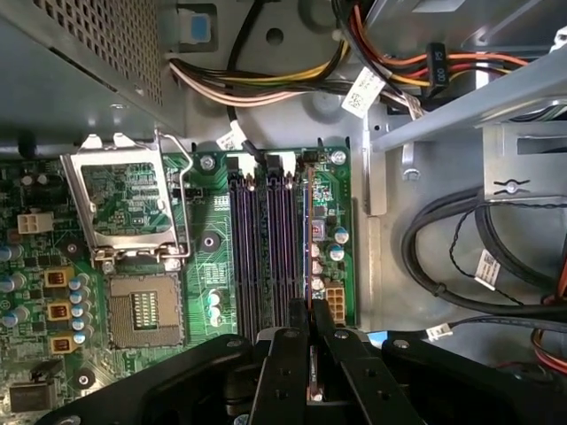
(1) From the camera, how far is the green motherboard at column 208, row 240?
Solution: Seen from the camera, the green motherboard at column 208, row 240 lies at a depth of 0.193 m.
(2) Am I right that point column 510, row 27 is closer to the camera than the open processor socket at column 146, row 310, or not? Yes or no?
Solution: Yes
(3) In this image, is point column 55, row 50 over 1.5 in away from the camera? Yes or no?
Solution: Yes
